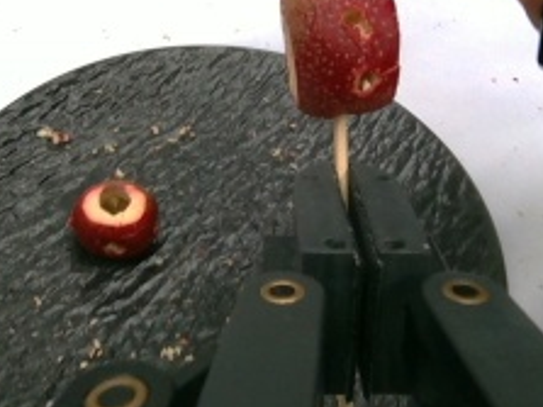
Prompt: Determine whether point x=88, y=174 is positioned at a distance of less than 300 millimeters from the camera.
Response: Yes

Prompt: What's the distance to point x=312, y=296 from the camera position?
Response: 69 millimeters

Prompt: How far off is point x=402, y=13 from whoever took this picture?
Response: 348 millimeters

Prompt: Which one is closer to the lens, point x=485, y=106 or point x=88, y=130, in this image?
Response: Point x=88, y=130

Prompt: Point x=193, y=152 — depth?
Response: 231 millimeters

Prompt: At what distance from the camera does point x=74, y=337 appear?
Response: 171 millimeters

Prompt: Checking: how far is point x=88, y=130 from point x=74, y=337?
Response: 92 millimeters

